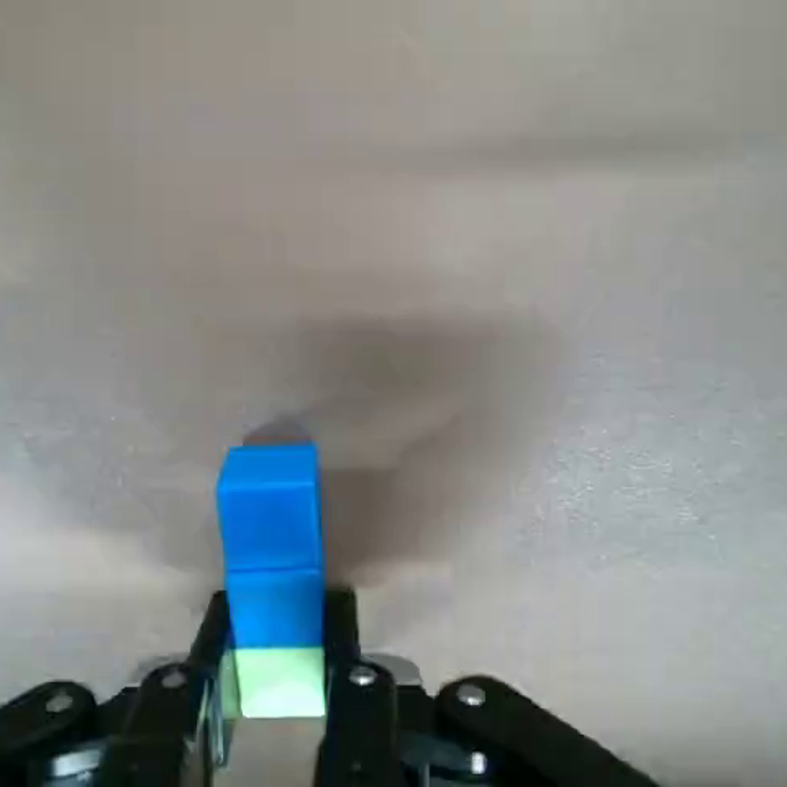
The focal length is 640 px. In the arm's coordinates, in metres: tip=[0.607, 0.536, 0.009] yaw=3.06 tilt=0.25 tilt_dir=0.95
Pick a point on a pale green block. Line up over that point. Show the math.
Pale green block: pixel (282, 681)
Spot straight below the gripper: (288, 618)
Offset right in the image ≈ 0.004 m
Offset up in the image ≈ 0.003 m
Image right, in the arm's axes = (cos(yaw), sin(yaw)) = (cos(3.06), sin(3.06)) = (-0.997, 0.082)
Image up, in the arm's axes = (-sin(yaw), cos(yaw)) = (-0.082, -0.997)
Move = offset right * image right + offset up * image up = 0.004 * (-0.997, 0.082) + 0.003 * (-0.082, -0.997) = (-0.004, -0.003) m
Goal = tip + move = (0.607, 0.536) + (-0.004, -0.003) = (0.603, 0.533) m
Length of the move = sqrt((-0.004)^2 + (-0.003)^2) = 0.005 m
Already lined up (within 0.02 m)? 0.005 < 0.02, so yes
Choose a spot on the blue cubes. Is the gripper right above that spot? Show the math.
Blue cubes: pixel (272, 527)
Spot straight below the gripper: (288, 618)
Offset right in the image ≈ 0.002 m
Offset up in the image ≈ 0.039 m
Image right, in the arm's axes = (cos(yaw), sin(yaw)) = (cos(3.06), sin(3.06)) = (-0.997, 0.082)
Image up, in the arm's axes = (-sin(yaw), cos(yaw)) = (-0.082, -0.997)
Move = offset right * image right + offset up * image up = 0.002 * (-0.997, 0.082) + 0.039 * (-0.082, -0.997) = (-0.005, -0.039) m
Goal = tip + move = (0.607, 0.536) + (-0.005, -0.039) = (0.602, 0.497) m
Length of the move = sqrt((-0.005)^2 + (-0.039)^2) = 0.039 m
Lined up (within 0.02 m)? 0.039 >= 0.02, so no
